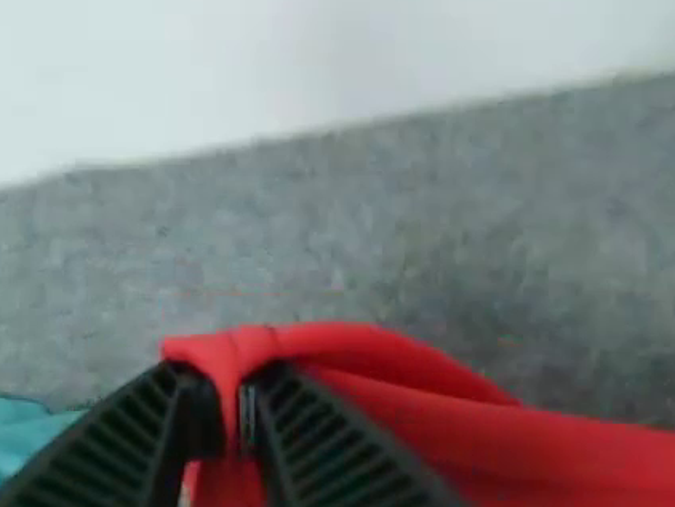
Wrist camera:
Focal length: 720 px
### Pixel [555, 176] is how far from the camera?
About 0.400 metres.

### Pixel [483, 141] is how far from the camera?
About 0.416 metres.

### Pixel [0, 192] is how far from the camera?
About 0.412 metres.

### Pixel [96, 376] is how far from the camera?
About 0.345 metres.

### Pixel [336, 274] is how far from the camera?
About 0.372 metres.

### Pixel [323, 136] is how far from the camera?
About 0.425 metres.

